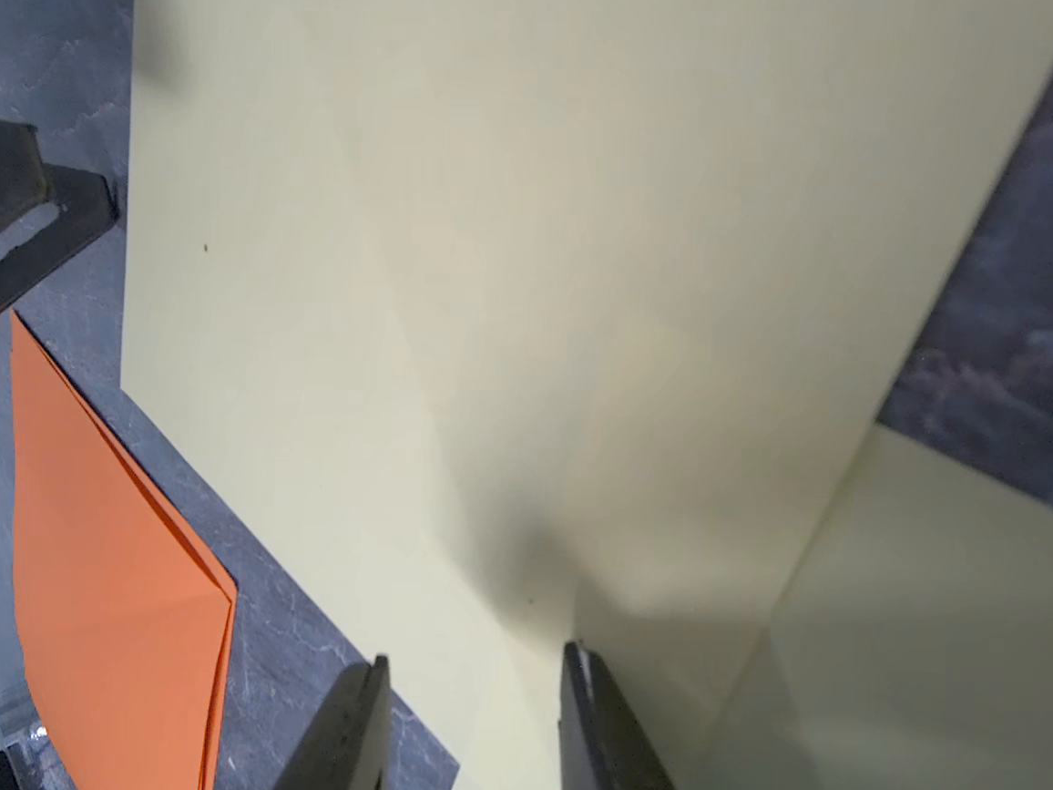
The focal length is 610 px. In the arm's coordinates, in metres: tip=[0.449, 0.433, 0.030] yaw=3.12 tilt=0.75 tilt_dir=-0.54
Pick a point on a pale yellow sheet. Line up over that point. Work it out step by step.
Pale yellow sheet: pixel (579, 115)
Going straight down, the gripper lands at: (522, 670)
Offset right in the picture ≈ 0.011 m
Offset up in the picture ≈ 0.083 m
Picture right, in the arm's axes = (cos(yaw), sin(yaw)) = (cos(3.12), sin(3.12)) = (-1.000, 0.022)
Picture up, in the arm's axes = (-sin(yaw), cos(yaw)) = (-0.022, -1.000)
Move = offset right · picture right + offset up · picture up = 0.011 · (-1.000, 0.022) + 0.083 · (-0.022, -1.000) = (-0.013, -0.083) m
Target = tip + move = (0.449, 0.433) + (-0.013, -0.083) = (0.436, 0.350) m
Distance to move = √((-0.013)² + (-0.083)²) = 0.084 m
Lined up before moving (within 0.02 m)? 0.084 ≥ 0.02, so no
